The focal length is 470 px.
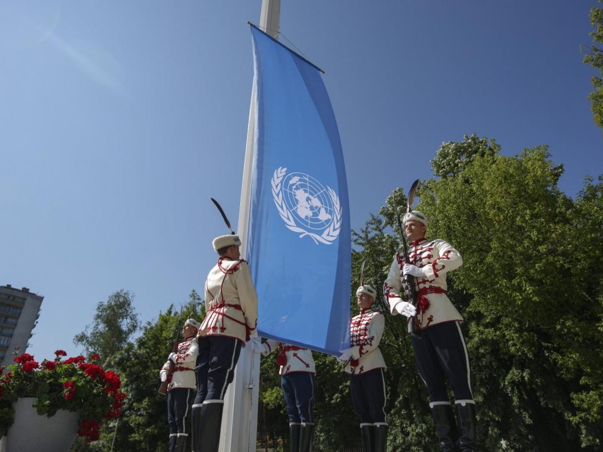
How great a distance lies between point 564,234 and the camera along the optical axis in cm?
1483

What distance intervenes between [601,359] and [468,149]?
39.3 ft

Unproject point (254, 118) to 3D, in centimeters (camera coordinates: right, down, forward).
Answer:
(-75, -171, 738)

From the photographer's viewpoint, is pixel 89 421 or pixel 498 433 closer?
pixel 89 421

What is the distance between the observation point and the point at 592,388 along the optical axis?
13.6m

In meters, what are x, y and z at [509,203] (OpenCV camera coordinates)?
(7.17, -0.76, 16.00)

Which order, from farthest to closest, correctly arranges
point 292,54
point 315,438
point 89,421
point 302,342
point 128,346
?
point 128,346 → point 315,438 → point 292,54 → point 302,342 → point 89,421

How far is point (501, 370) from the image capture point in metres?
15.8

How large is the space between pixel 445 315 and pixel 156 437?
21571mm

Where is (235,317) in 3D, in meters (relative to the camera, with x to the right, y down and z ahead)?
(-0.61, 0.85, 4.35)

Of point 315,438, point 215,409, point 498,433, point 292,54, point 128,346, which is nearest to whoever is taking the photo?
point 215,409

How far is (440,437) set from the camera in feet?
14.2

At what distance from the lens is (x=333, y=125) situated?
7.67m

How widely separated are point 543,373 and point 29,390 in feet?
50.4

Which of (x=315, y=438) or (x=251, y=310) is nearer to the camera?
(x=251, y=310)

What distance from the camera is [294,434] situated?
6317mm

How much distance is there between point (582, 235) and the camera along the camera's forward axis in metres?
14.7

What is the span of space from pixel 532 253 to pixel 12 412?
14484mm

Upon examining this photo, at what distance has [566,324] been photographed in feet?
45.0

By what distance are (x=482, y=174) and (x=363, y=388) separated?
13713mm

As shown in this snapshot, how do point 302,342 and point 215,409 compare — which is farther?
point 302,342

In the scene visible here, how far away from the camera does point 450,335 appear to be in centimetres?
427

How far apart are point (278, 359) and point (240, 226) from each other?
202 centimetres
